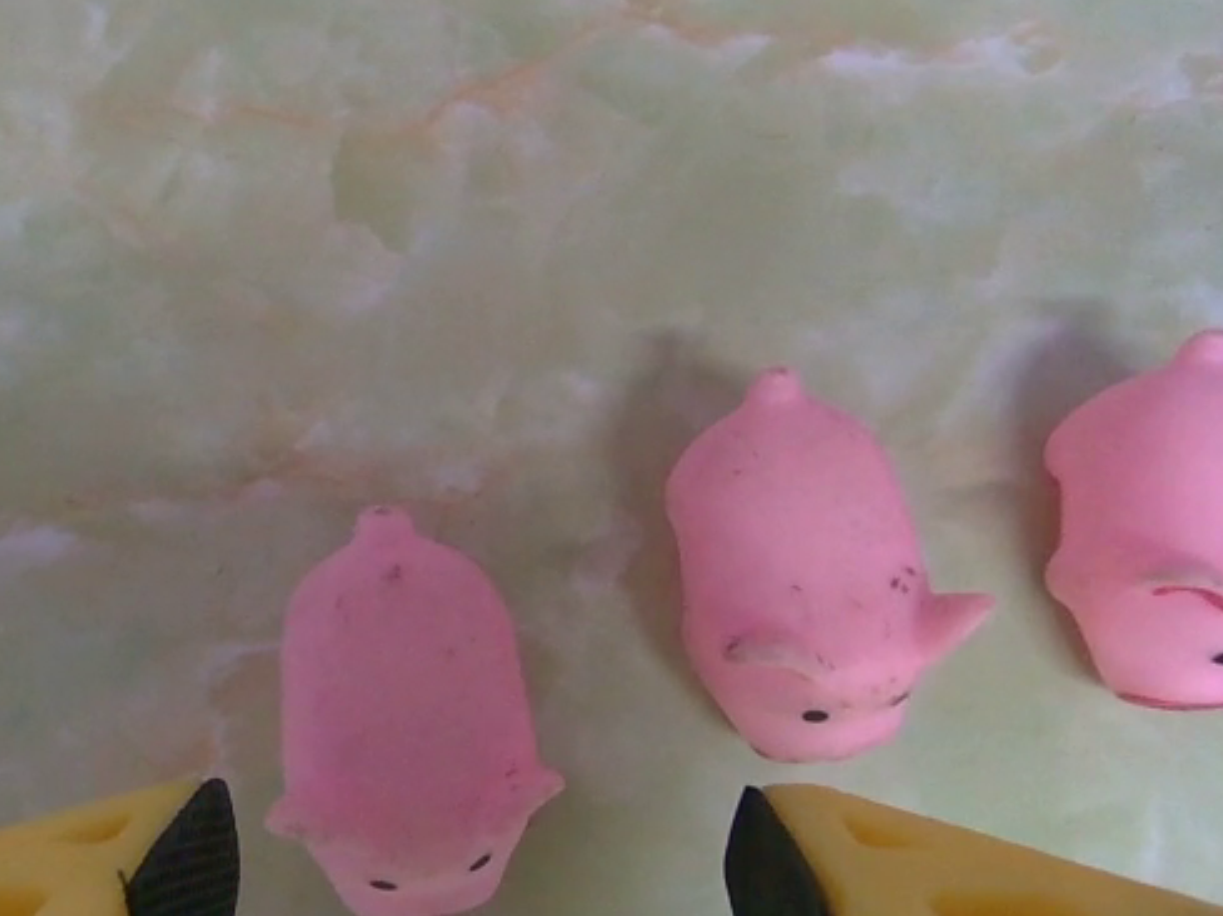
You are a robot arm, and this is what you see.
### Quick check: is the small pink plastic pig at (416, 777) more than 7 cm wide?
No.

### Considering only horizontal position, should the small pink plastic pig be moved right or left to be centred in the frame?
Right.

